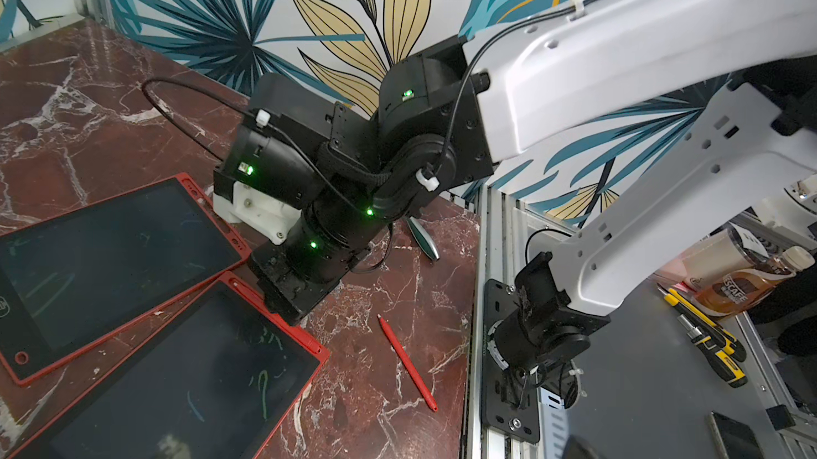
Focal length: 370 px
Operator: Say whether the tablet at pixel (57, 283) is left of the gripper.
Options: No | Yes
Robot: Yes
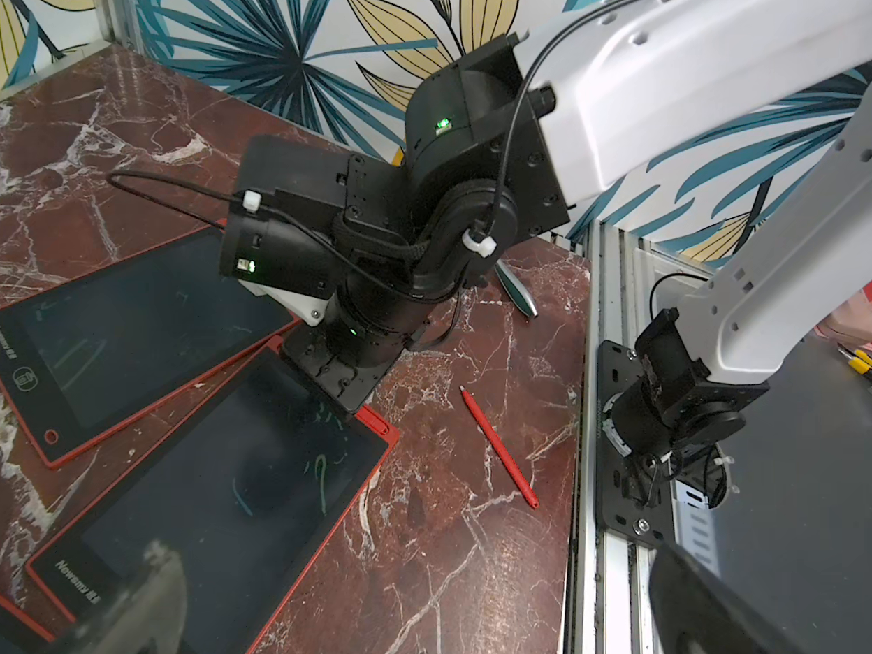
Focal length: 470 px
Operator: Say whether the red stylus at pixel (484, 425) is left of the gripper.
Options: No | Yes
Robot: No
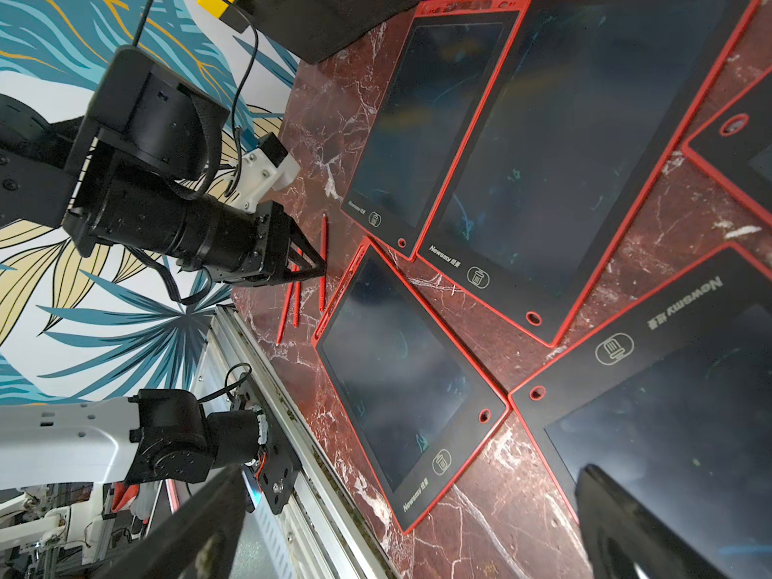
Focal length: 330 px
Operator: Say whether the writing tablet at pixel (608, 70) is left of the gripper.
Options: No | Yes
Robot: No
